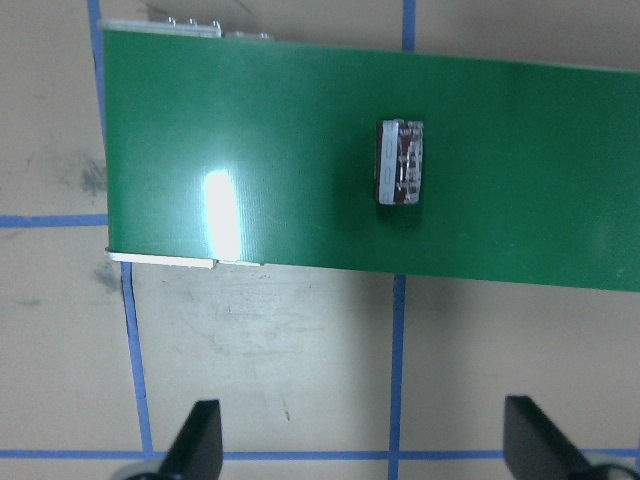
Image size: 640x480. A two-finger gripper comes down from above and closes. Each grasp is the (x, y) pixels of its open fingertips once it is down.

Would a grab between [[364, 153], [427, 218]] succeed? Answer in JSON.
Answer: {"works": false, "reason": "slips"}

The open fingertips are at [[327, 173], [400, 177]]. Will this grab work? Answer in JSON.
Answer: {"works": false, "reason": "finger_hits_object"}

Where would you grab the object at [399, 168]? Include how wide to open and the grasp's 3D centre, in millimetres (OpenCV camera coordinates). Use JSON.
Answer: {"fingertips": [[357, 161], [436, 162]], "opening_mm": 52, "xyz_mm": [48, -51, 306]}

